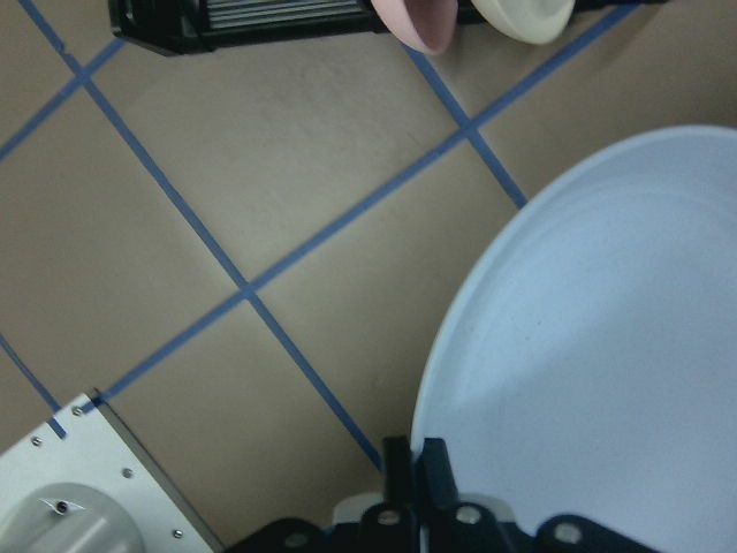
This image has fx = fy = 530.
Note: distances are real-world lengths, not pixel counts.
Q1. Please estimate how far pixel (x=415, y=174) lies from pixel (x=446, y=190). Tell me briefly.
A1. Going straight from pixel (x=415, y=174) to pixel (x=446, y=190) covers 2.9 centimeters.

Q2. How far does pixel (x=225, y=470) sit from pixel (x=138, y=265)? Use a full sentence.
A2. Taking depth into account, pixel (x=138, y=265) and pixel (x=225, y=470) are 21.7 centimeters apart.

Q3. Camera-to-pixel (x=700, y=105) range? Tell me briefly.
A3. Pixel (x=700, y=105) sits 41.0 centimeters from the camera.

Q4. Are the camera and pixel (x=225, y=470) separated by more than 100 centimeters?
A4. no

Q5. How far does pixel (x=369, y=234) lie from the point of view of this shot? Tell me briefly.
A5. The range from the camera to pixel (x=369, y=234) is 46.4 centimeters.

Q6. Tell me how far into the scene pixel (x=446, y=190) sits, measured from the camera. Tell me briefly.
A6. The camera sees pixel (x=446, y=190) at a depth of 44.8 centimeters.

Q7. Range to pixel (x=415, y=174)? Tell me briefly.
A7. The photo places pixel (x=415, y=174) at a depth of 44.8 centimeters.

